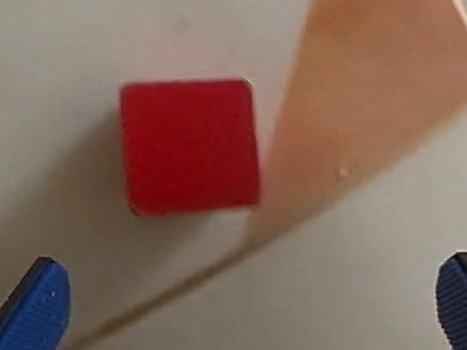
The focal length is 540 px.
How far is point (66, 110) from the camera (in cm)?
13.6
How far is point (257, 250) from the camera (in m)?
0.15
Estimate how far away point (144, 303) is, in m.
0.14
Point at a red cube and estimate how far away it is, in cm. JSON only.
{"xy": [191, 147], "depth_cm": 11.3}
